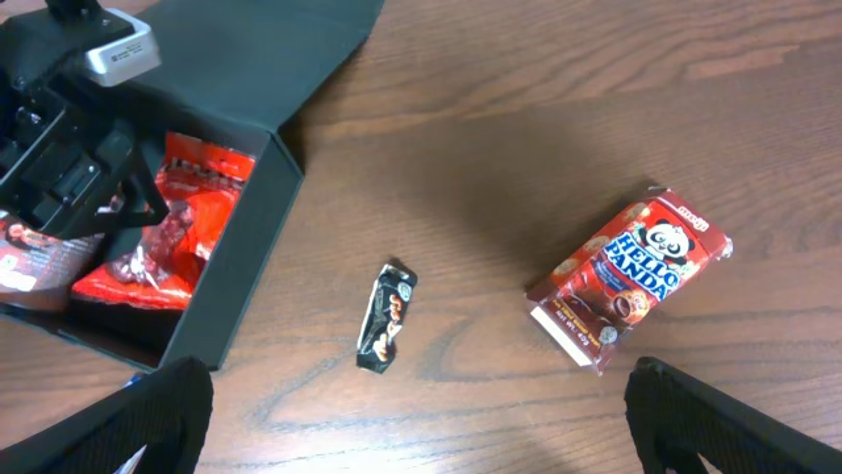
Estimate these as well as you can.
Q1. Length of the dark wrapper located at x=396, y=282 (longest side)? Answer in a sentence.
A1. That's around 80 millimetres.

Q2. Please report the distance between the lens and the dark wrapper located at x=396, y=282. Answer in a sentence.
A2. I'd say 341 millimetres.

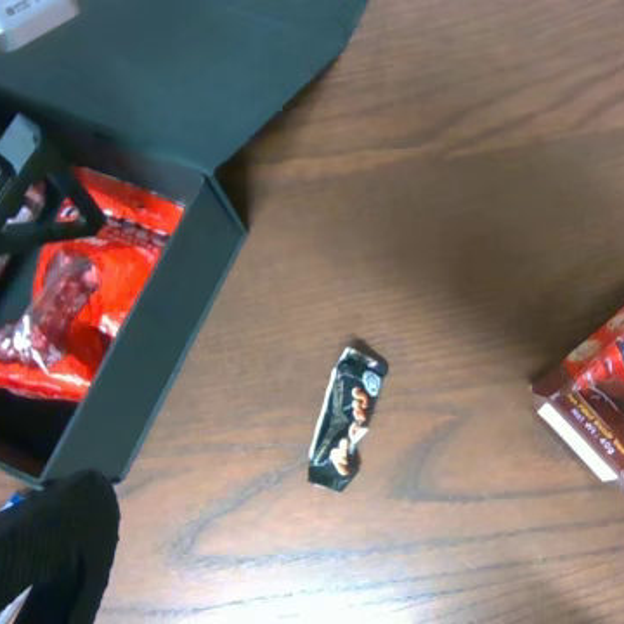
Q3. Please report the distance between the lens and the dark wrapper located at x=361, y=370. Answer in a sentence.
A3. I'd say 341 millimetres.

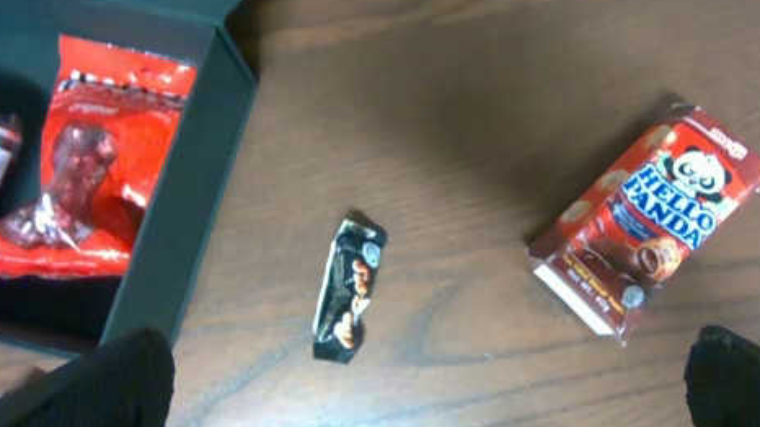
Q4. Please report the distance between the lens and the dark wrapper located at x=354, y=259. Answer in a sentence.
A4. I'd say 316 millimetres.

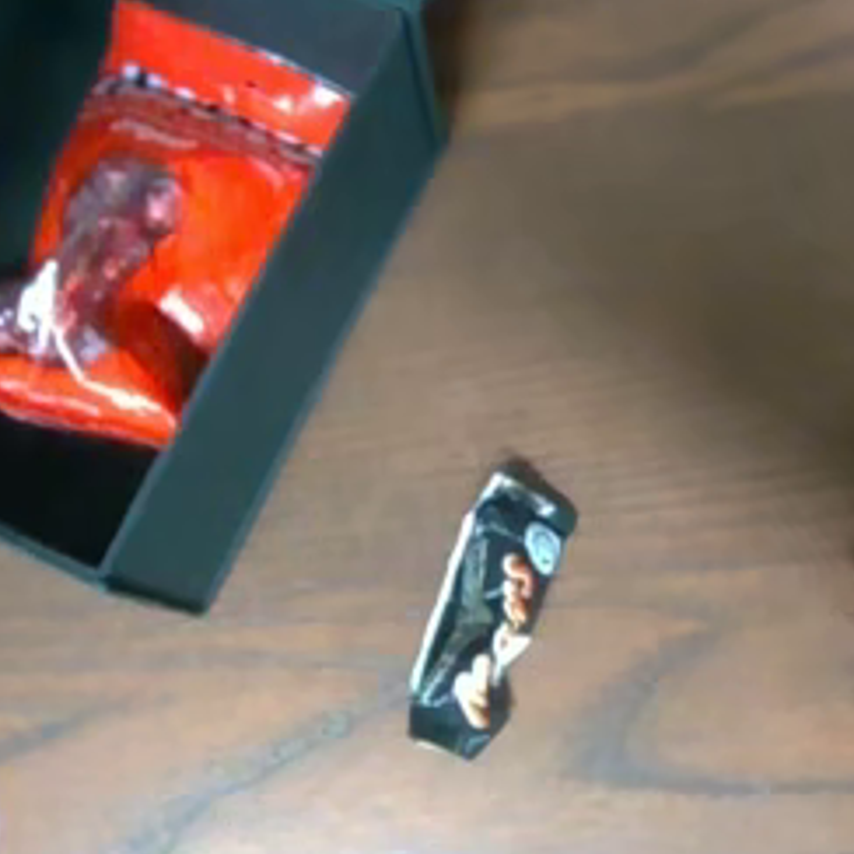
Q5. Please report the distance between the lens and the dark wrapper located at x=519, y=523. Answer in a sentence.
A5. I'd say 346 millimetres.

